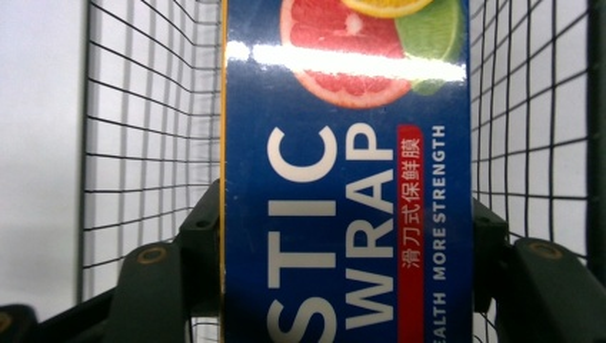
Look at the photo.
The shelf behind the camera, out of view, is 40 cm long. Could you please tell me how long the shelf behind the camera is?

40 cm.

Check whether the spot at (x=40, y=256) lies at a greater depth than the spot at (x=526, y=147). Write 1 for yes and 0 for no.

1

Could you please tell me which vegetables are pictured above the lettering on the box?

They're citrus fruits, not vegetables.

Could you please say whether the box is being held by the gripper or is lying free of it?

It's held by the gripper.

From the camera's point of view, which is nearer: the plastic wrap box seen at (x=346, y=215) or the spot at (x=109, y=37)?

the plastic wrap box seen at (x=346, y=215)

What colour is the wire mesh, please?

Black.

